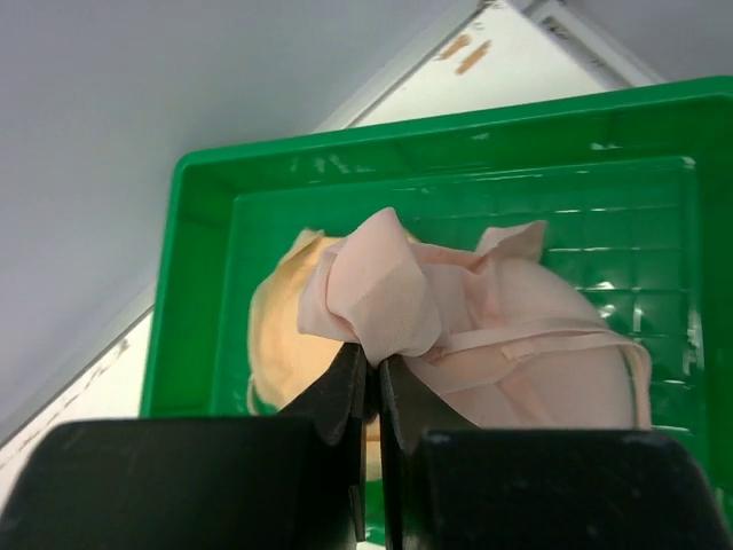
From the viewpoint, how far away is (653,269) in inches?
10.39

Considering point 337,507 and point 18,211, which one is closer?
point 337,507

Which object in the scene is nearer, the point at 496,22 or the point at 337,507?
the point at 337,507

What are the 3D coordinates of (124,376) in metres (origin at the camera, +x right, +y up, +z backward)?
(-0.238, -0.089, -0.423)

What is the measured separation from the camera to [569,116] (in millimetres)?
247

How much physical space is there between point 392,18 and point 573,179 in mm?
188

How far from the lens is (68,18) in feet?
0.784

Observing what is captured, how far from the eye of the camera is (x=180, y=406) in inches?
13.43

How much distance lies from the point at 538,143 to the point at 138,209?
308 mm

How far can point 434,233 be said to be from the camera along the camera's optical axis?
0.323 metres

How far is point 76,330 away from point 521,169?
1.423 feet

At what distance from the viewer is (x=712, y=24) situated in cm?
25.7

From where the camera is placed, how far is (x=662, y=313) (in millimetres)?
258

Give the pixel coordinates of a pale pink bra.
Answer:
(458,315)

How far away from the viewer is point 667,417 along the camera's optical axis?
0.249m

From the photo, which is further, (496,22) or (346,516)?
(496,22)

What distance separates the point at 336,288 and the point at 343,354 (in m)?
0.019

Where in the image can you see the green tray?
(194, 262)

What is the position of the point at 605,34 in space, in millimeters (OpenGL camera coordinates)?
(172, 186, -334)
